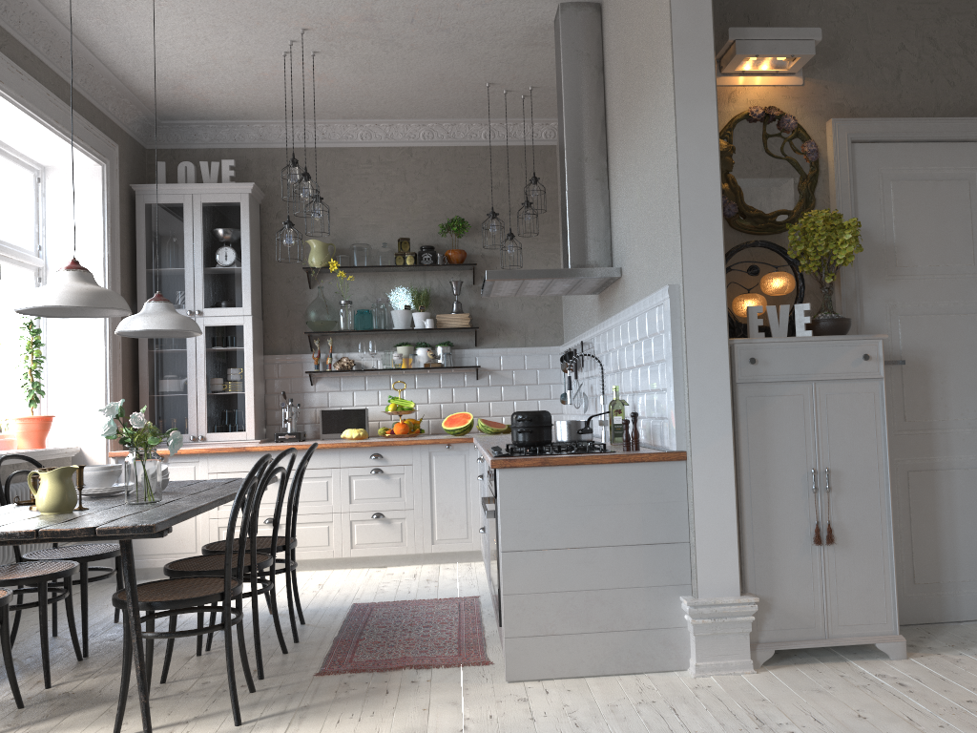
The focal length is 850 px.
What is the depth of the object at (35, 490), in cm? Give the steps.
Edges: (43, 467), (35, 511)
Actual span: about 17.3 cm
Span in the image = sqrt((43 - 35)^2 + (511 - 467)^2) = 45 px
Distance = focal length * actual span / span in the image = 850 * 17.3 / 45 = 326.8 cm
